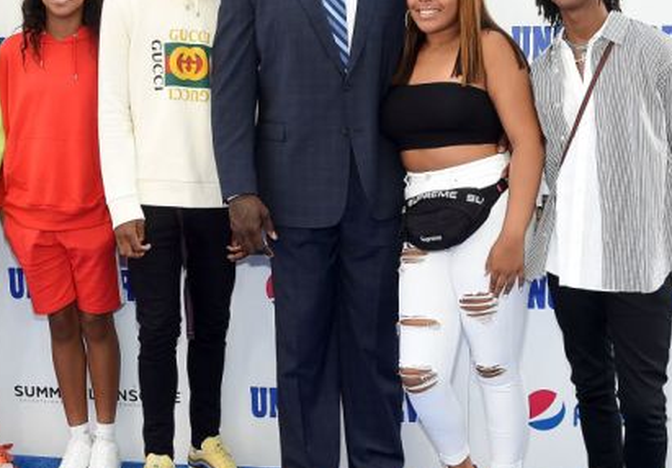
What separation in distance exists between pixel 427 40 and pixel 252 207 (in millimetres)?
701

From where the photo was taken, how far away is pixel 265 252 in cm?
253

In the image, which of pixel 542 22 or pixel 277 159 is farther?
pixel 542 22

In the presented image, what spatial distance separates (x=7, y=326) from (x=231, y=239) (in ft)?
3.79

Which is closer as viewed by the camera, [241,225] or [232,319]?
[241,225]

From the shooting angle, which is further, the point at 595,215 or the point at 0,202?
the point at 0,202

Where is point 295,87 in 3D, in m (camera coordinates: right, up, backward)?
(-0.12, 0.42, -2.38)

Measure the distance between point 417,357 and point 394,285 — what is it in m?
0.24

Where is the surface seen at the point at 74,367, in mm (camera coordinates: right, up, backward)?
(-933, -474, -2948)

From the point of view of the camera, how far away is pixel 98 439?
9.68 feet

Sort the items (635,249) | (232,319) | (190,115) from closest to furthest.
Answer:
(635,249) < (190,115) < (232,319)

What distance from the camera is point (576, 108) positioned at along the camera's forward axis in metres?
2.18

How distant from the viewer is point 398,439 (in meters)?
2.74

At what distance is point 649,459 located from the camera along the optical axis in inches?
87.9

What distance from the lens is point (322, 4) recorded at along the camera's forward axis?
93.9 inches

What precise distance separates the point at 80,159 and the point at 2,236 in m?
0.73

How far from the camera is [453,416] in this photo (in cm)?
256

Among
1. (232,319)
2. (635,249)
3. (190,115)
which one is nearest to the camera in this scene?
(635,249)

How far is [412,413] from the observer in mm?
3154

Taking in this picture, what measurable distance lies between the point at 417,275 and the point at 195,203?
28.6 inches

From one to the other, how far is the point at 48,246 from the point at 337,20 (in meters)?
1.23

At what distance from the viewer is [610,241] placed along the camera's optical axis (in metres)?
2.13

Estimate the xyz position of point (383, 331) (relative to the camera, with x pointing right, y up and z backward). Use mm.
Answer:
(147, -304, -2617)
